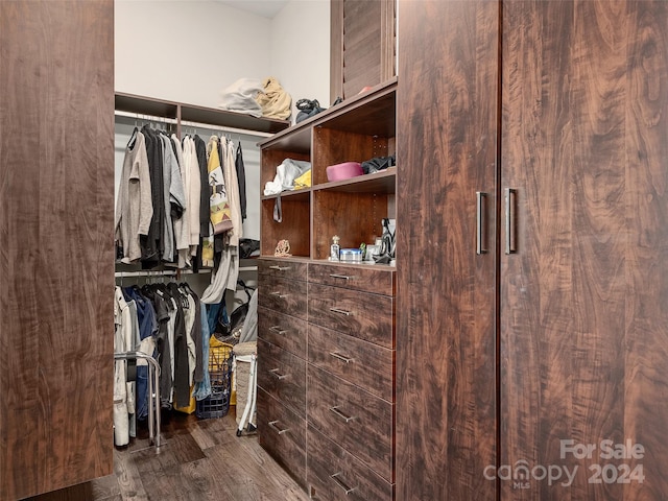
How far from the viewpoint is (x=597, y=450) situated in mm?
924

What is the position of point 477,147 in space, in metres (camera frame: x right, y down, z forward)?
(0.38, -0.27, 1.15)

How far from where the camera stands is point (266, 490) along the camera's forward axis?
2059mm

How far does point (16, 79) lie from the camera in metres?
1.29

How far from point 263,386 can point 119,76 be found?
2280 millimetres

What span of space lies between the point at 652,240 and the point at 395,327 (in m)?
0.80

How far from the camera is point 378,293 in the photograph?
154 centimetres

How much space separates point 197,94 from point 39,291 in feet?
7.67

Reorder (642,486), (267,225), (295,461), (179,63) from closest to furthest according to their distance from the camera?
1. (642,486)
2. (295,461)
3. (267,225)
4. (179,63)

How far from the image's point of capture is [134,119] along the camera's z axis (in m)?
3.00

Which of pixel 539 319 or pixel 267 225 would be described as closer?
pixel 539 319

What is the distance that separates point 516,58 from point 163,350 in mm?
2466

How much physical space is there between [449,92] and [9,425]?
5.33 feet

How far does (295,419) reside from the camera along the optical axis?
2088mm

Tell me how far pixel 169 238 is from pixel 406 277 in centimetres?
174

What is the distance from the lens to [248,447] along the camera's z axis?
248cm

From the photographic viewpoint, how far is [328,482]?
1.85m

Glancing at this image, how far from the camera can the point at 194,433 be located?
2641 millimetres

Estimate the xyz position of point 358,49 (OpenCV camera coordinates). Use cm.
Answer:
(14, -114, 248)

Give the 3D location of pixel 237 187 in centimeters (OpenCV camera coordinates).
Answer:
(-66, -43, 297)

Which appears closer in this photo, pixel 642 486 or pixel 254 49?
pixel 642 486

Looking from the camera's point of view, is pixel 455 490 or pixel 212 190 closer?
pixel 455 490

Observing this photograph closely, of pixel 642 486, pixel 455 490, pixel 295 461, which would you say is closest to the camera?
pixel 642 486
